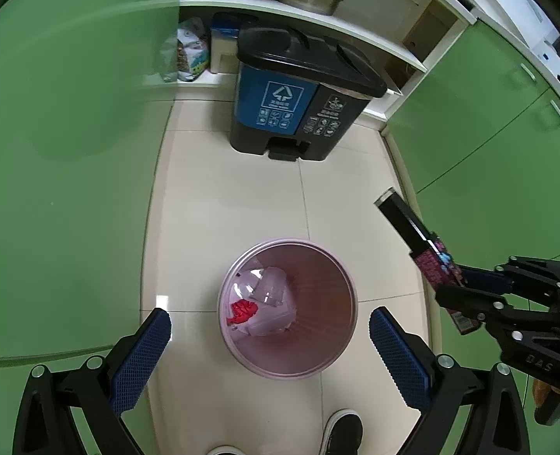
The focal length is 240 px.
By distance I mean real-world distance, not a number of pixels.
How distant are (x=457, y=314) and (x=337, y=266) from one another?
23.7 centimetres

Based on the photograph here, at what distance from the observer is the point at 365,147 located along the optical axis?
0.965 m

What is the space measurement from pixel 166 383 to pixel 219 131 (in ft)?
2.630

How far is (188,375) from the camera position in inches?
18.74

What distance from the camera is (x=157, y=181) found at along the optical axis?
0.647 meters

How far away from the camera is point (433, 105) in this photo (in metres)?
0.686

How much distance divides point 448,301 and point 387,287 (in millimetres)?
666

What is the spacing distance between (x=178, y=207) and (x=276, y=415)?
63.9 centimetres

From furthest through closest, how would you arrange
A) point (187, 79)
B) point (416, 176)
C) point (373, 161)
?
1. point (373, 161)
2. point (416, 176)
3. point (187, 79)

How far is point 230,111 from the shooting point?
838 mm

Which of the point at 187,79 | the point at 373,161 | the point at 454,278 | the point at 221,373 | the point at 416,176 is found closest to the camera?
the point at 454,278

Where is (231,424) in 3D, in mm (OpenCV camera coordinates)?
(-120, 502, 449)

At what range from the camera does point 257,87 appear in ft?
1.722

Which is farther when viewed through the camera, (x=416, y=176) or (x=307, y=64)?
(x=416, y=176)

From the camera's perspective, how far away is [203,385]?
18.77 inches

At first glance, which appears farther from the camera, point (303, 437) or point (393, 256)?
point (393, 256)

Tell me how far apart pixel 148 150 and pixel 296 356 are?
564 mm

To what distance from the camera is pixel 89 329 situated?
0.210m

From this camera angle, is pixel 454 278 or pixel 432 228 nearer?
pixel 454 278

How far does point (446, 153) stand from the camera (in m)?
0.666

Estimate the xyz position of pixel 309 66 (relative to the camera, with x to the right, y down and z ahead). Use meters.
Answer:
(0.071, -0.370, 0.456)

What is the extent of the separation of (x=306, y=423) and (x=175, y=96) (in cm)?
120.4

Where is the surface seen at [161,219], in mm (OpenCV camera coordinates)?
(-330, -27, 609)
